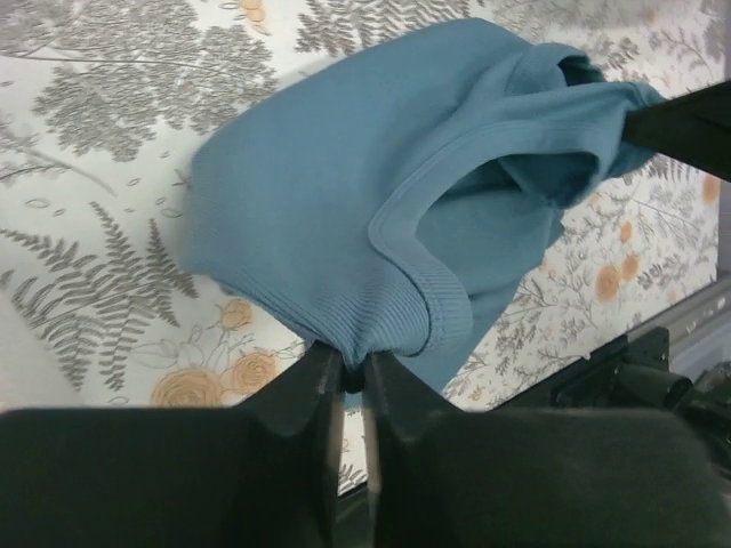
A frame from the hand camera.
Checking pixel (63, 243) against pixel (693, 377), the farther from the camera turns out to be pixel (693, 377).
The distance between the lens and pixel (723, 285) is 58.2 centimetres.
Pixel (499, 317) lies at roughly 37.9 centimetres from the camera.
